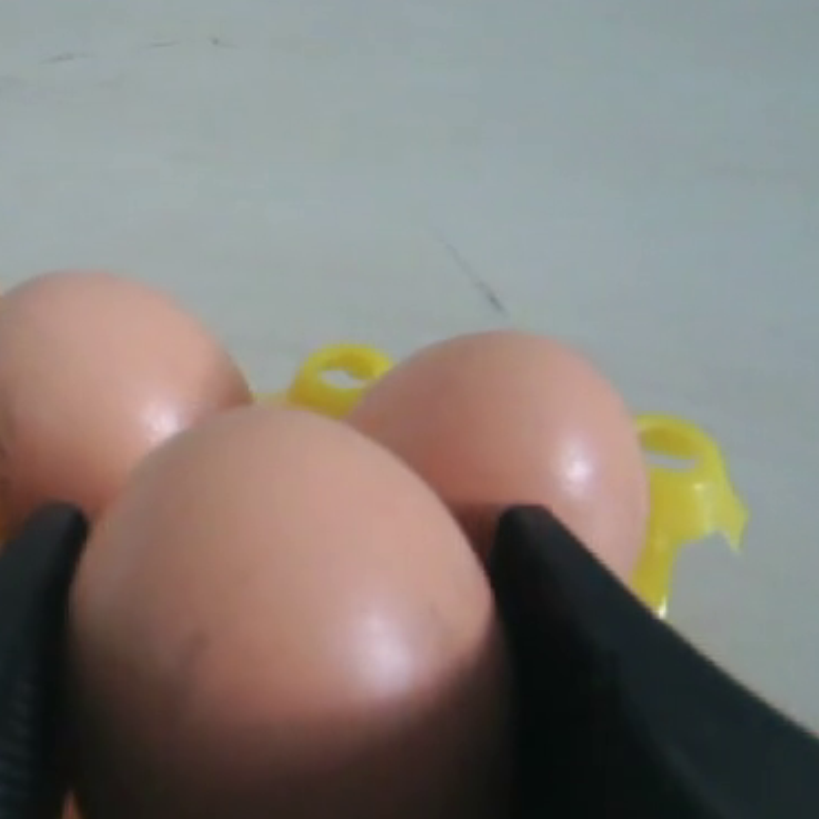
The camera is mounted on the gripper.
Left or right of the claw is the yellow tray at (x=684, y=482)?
right
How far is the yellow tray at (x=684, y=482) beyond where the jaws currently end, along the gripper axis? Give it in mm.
30
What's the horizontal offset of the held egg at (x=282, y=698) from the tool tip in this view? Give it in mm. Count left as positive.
1
